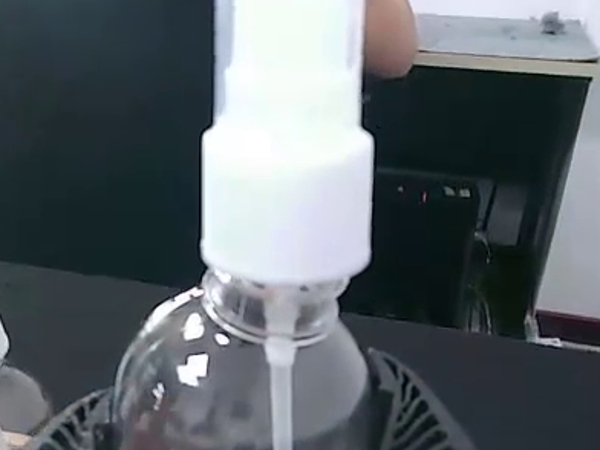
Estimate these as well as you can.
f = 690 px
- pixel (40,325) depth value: 0.354 m
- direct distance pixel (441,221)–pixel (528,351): 0.963 m
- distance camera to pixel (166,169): 0.631 m
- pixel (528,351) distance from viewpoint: 0.349 m
